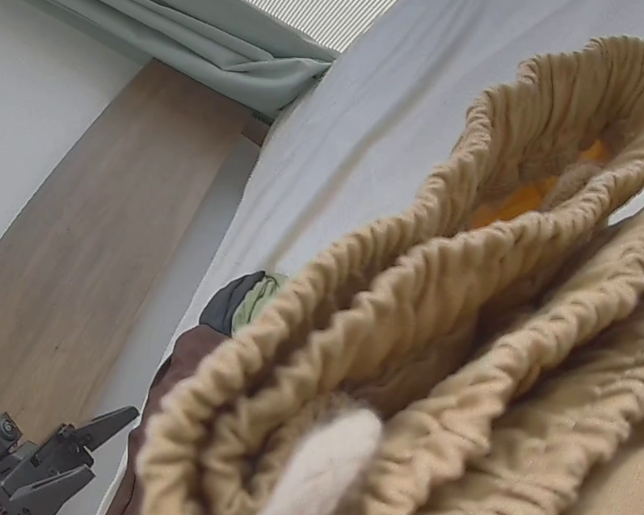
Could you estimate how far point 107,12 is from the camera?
1.085 meters

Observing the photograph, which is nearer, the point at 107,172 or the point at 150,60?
the point at 107,172

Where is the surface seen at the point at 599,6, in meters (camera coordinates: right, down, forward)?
(0.245, -0.217, 0.302)

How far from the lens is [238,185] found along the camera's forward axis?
4.137 feet

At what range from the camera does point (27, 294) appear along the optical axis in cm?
81.4

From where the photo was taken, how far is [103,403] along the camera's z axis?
823 millimetres

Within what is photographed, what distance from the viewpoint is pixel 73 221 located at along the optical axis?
938mm

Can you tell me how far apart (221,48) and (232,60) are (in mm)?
51

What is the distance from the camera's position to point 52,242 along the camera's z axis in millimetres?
891

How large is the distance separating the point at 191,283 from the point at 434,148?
0.800 meters

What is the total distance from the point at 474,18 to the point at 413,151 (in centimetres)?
23.1

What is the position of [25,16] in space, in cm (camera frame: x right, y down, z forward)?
(-95.5, -82.1, 107.4)

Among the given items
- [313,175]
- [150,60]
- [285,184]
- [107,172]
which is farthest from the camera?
[150,60]

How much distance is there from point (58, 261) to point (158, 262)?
0.827 ft

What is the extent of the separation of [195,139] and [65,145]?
1.281ft

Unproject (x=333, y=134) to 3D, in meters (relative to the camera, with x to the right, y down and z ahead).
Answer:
(0.023, -0.224, 0.756)

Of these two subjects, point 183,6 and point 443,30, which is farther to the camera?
point 183,6

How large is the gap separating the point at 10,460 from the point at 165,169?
98.8 cm

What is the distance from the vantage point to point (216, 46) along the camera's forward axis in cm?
116.0

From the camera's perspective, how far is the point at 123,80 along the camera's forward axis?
1194mm

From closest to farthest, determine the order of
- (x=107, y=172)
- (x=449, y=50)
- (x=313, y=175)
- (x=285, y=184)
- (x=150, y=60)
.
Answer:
1. (x=449, y=50)
2. (x=313, y=175)
3. (x=285, y=184)
4. (x=107, y=172)
5. (x=150, y=60)

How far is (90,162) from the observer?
1.019 m
